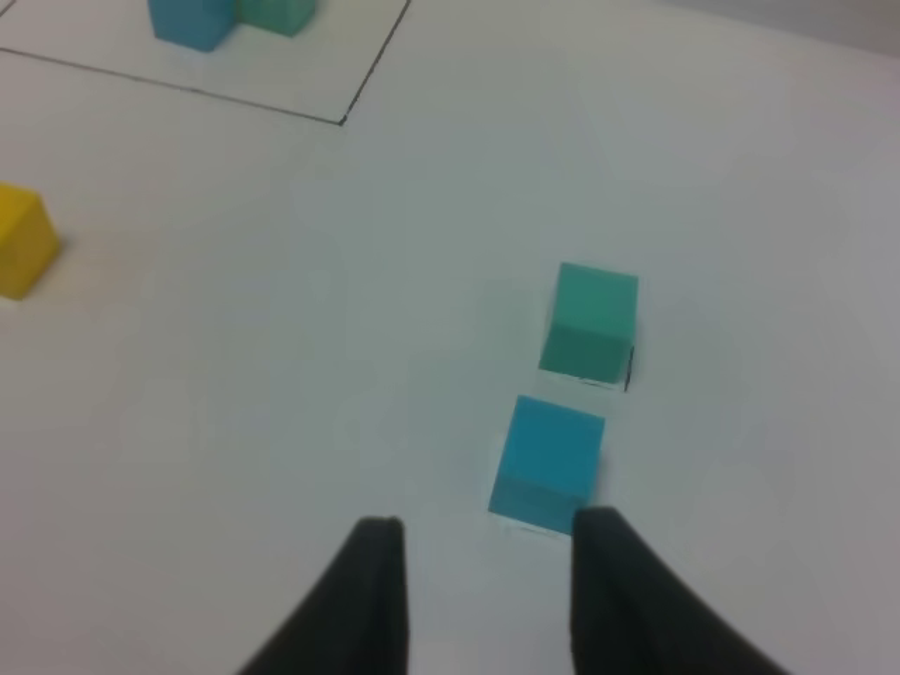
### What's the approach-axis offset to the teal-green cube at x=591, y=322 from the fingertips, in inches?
Roughly 11.0 inches.

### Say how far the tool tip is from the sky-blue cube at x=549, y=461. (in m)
It measures 0.239 meters.

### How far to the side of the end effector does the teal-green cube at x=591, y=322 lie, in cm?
Something like 6.5 centimeters to the right.

